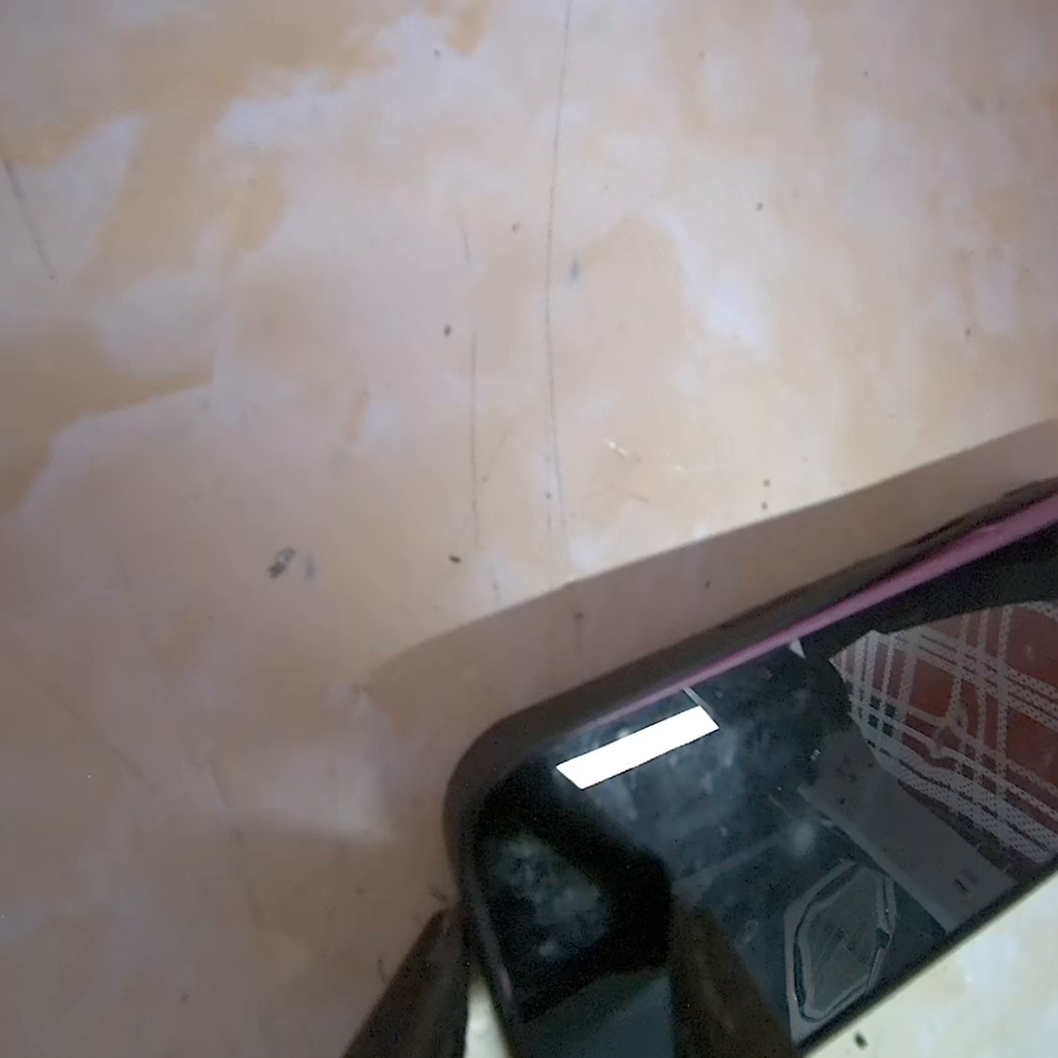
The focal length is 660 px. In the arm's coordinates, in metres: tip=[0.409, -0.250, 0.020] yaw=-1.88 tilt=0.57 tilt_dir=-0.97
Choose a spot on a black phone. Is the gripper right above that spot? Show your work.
Black phone: pixel (843, 770)
Where the gripper would land: (562, 954)
Offset right in the picture ≈ 0.047 m
Offset up in the picture ≈ 0.021 m
Picture right, in the arm's axes = (cos(yaw), sin(yaw)) = (cos(-1.88), sin(-1.88)) = (-0.304, -0.953)
Picture up, in the arm's axes = (-sin(yaw), cos(yaw)) = (0.953, -0.304)
Move = offset right · picture right + offset up · picture up = 0.047 · (-0.304, -0.953) + 0.021 · (0.953, -0.304) = (0.006, -0.051) m
Target = tip + move = (0.409, -0.250) + (0.006, -0.051) = (0.415, -0.301) m
Distance to move = √(0.006² + (-0.051)²) = 0.051 m
Lined up (within 0.02 m)? 0.051 ≥ 0.02, so no
